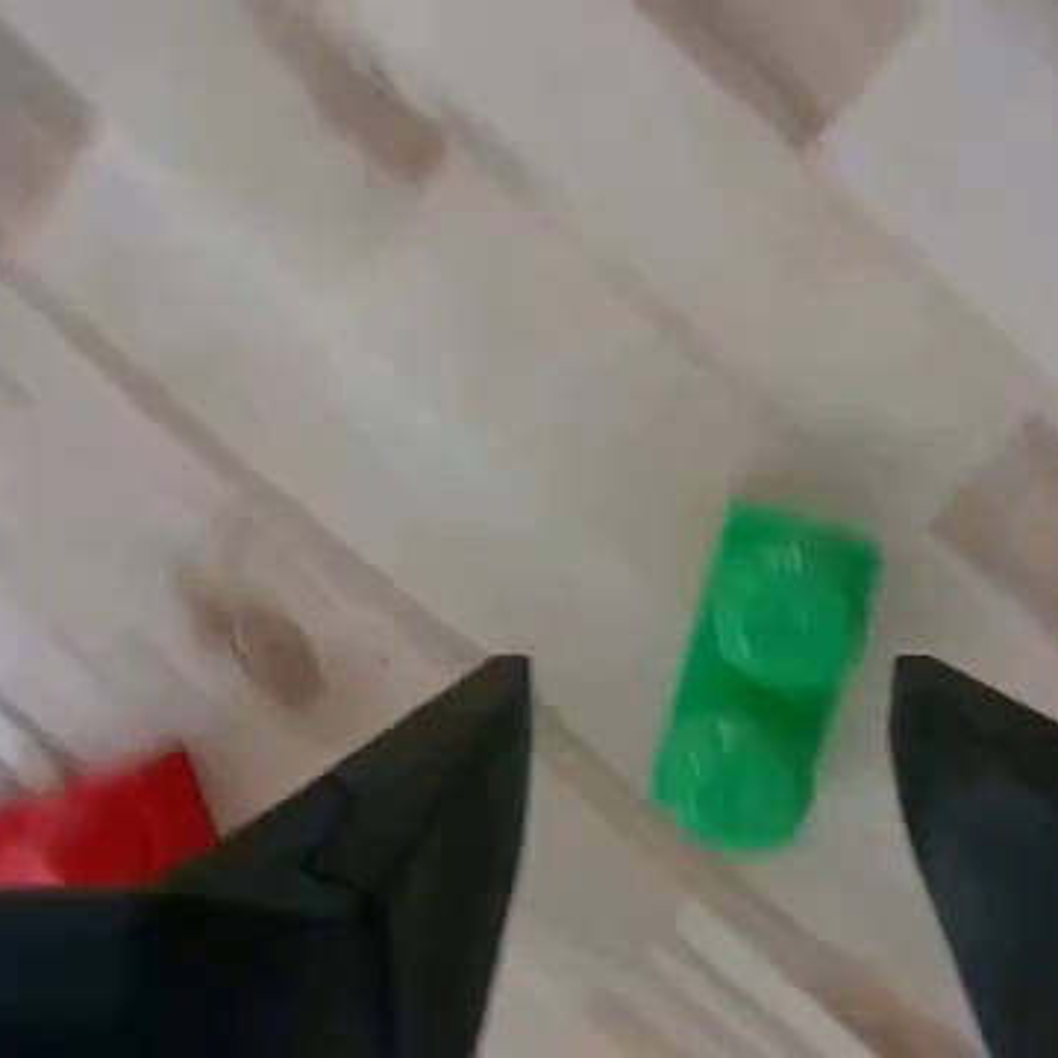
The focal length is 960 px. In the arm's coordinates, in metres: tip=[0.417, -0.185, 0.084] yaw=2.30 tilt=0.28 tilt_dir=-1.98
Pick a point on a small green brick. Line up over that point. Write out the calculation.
Small green brick: at (762, 677)
Going straight down, the gripper lands at: (734, 616)
Offset right in the picture ≈ 0.005 m
Offset up in the picture ≈ -0.011 m
Picture right, in the arm's axes = (cos(yaw), sin(yaw)) = (cos(2.30), sin(2.30)) = (-0.666, 0.746)
Picture up, in the arm's axes = (-sin(yaw), cos(yaw)) = (-0.746, -0.666)
Move = offset right * picture right + offset up * picture up = 0.005 * (-0.666, 0.746) + (-0.011) * (-0.746, -0.666) = (0.005, 0.011) m
New position = tip + move = (0.417, -0.185) + (0.005, 0.011) = (0.422, -0.174) m
Length of the move = sqrt(0.005^2 + 0.011^2) = 0.012 m
Already lined up (within 0.02 m)? 0.012 < 0.02, so yes
